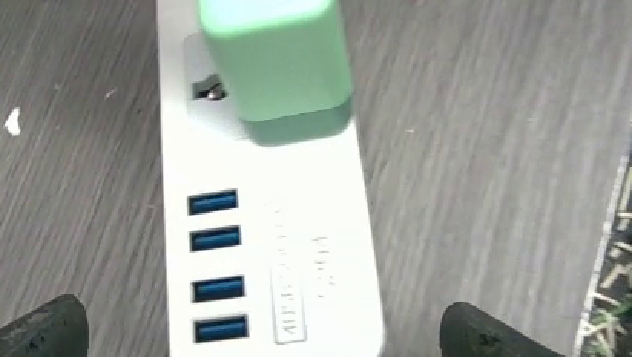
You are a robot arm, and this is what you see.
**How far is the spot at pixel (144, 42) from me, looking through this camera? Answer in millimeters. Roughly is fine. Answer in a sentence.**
The spot at pixel (144, 42) appears at a camera distance of 227 millimetres.

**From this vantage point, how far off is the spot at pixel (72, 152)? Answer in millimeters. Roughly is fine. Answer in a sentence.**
The camera is separated from the spot at pixel (72, 152) by 217 millimetres.

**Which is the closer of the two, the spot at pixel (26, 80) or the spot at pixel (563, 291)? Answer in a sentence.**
Measured from the camera, the closer of the spot at pixel (26, 80) and the spot at pixel (563, 291) is the spot at pixel (563, 291).

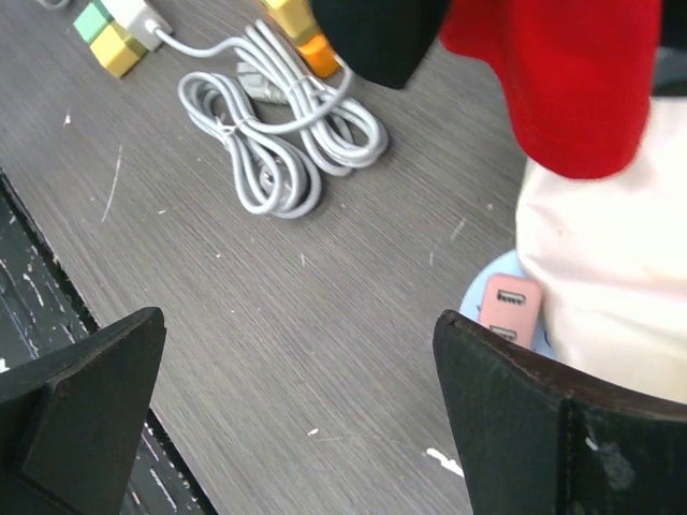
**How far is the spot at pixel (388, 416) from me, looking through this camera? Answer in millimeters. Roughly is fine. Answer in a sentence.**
The spot at pixel (388, 416) appears at a camera distance of 306 millimetres.

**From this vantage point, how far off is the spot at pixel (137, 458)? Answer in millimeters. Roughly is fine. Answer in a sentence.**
The camera is separated from the spot at pixel (137, 458) by 357 millimetres.

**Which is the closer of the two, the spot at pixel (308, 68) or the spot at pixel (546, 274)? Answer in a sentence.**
Measured from the camera, the closer of the spot at pixel (308, 68) and the spot at pixel (546, 274) is the spot at pixel (546, 274).

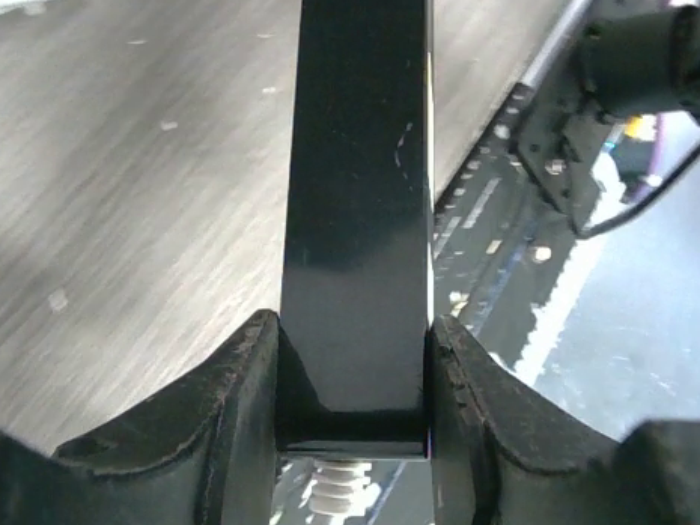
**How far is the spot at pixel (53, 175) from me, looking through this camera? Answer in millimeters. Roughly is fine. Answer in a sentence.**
The spot at pixel (53, 175) appears at a camera distance of 230 millimetres.

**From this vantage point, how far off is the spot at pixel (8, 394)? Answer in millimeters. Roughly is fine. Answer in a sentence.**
The camera is separated from the spot at pixel (8, 394) by 226 millimetres.

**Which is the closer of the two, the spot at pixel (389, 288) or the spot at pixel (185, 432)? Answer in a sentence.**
Measured from the camera, the closer of the spot at pixel (389, 288) and the spot at pixel (185, 432) is the spot at pixel (185, 432).

